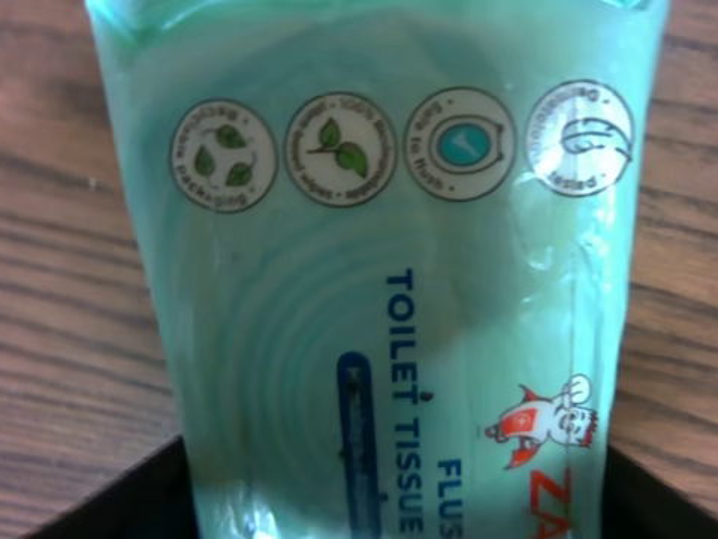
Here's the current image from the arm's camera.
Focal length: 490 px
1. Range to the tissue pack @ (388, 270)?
About 2.4 inches.
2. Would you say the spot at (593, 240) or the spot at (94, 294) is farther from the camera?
The spot at (94, 294) is the farther one.
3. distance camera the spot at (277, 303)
Roughly 2.5 inches.
